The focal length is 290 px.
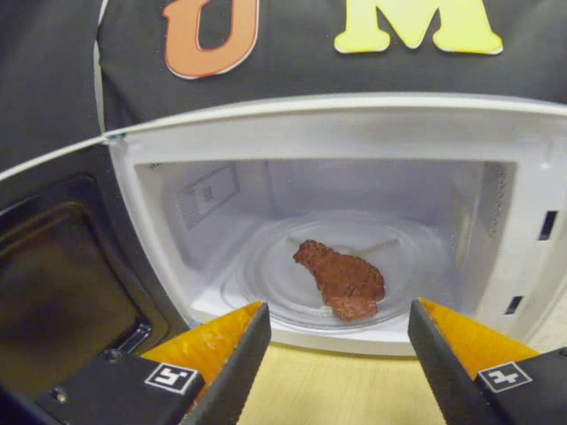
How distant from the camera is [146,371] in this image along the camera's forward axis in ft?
0.243

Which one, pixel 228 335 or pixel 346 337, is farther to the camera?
pixel 346 337

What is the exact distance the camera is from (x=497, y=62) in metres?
0.370

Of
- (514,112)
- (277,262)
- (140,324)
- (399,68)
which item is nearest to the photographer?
(514,112)

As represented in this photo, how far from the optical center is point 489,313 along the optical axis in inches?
6.85

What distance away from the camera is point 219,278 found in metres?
0.323

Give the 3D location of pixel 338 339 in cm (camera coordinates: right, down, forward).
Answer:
(4.7, 13.6, 24.1)

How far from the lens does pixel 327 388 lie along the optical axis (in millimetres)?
219

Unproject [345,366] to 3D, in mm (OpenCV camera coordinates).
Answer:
(54, 174, 241)

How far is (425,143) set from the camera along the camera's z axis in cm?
13.2

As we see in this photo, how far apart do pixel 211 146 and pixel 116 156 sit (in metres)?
0.083

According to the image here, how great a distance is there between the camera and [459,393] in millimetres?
62

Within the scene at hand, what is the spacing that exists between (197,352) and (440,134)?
0.163m

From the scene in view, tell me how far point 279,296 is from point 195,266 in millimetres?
95

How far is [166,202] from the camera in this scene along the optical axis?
243mm

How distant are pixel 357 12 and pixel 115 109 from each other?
629 millimetres

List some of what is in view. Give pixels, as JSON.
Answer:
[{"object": "tabletop", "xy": [308, 413]}, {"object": "glass plate", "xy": [327, 265]}]

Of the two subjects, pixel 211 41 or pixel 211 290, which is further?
pixel 211 41
